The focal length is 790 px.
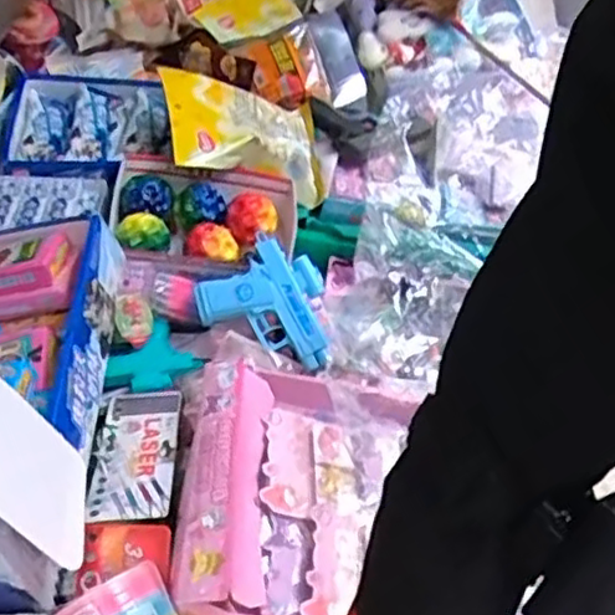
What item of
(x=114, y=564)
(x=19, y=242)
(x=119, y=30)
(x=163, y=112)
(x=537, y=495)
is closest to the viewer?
(x=537, y=495)

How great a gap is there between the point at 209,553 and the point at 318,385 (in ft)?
0.806

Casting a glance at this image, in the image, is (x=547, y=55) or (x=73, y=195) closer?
(x=73, y=195)

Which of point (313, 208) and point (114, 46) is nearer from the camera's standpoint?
point (313, 208)

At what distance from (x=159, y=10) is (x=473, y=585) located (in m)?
0.970

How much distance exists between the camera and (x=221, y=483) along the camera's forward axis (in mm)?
627

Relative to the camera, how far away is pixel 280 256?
857mm

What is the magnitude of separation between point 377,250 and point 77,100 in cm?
41.9

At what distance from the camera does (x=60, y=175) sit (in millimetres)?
920

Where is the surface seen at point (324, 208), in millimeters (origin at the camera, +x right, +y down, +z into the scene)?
(21, -123, 997)

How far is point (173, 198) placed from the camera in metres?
0.912

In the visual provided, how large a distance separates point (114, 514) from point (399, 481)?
0.345m

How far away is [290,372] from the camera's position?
2.615 ft

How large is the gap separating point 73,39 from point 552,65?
0.701 metres

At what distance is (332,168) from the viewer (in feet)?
3.426

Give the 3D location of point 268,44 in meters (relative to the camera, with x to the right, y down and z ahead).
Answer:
(-0.054, -0.364, 1.119)

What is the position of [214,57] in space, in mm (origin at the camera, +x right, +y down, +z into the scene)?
(-124, -330, 1067)

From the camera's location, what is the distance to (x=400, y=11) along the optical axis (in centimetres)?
121.6

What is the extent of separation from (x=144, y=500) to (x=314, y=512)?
14.5cm

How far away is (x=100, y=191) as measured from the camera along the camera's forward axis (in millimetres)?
924

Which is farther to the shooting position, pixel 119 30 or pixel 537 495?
pixel 119 30

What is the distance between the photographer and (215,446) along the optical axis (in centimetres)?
65.7

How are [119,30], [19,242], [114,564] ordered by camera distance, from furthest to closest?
1. [119,30]
2. [19,242]
3. [114,564]
